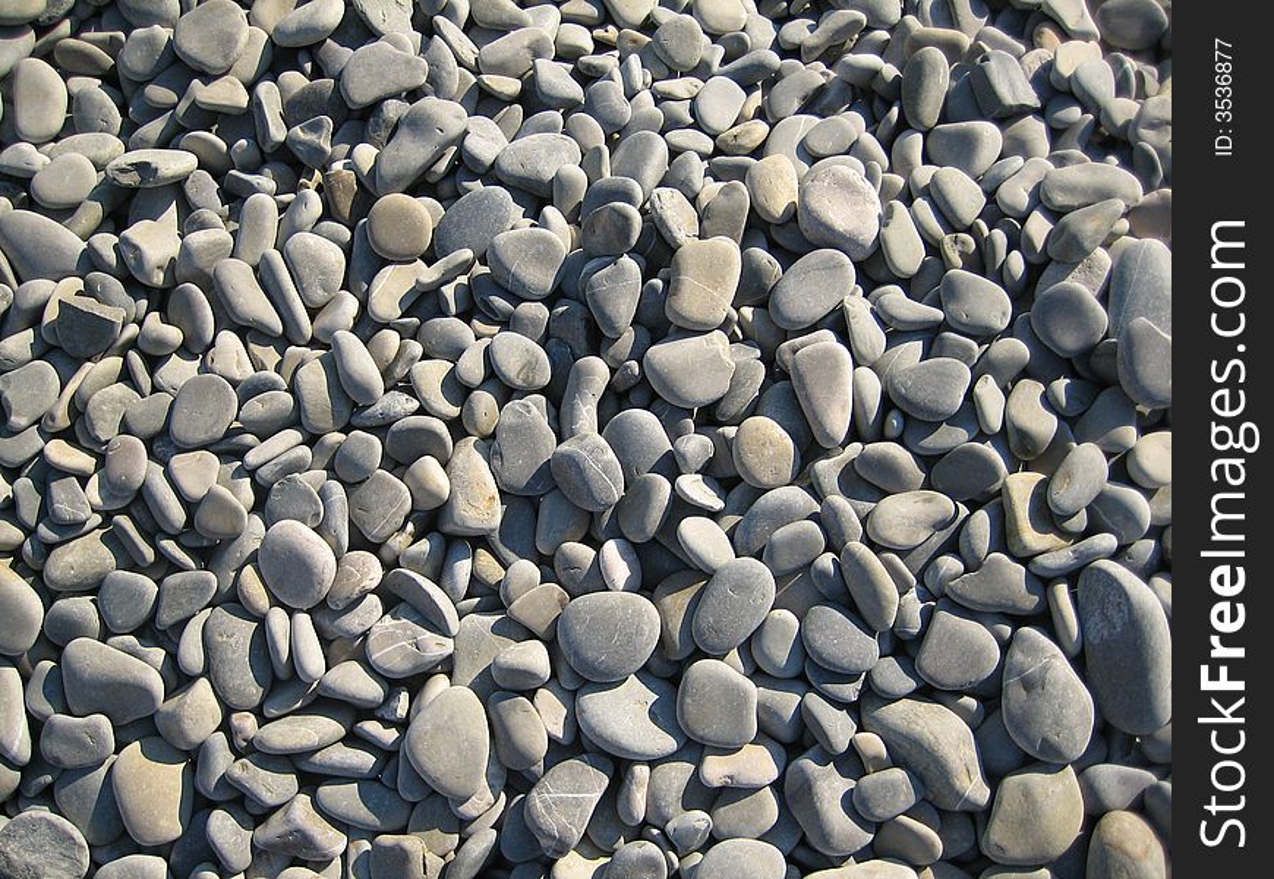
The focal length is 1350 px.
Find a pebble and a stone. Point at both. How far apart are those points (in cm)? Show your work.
Pebble: pixel (1125, 648), depth ≈ 54.7 cm
Stone: pixel (608, 635), depth ≈ 56.0 cm
Difference in the image plane ≈ 21.0 cm
Depth difference = 56.0 - 54.7 = 1.3 cm
Distance = √(difference in the image plane² + depth difference²) = √(21.0² + 1.3²) = 21.0 cm
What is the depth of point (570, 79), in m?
0.673
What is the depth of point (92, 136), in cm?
66.1
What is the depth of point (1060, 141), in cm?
67.0
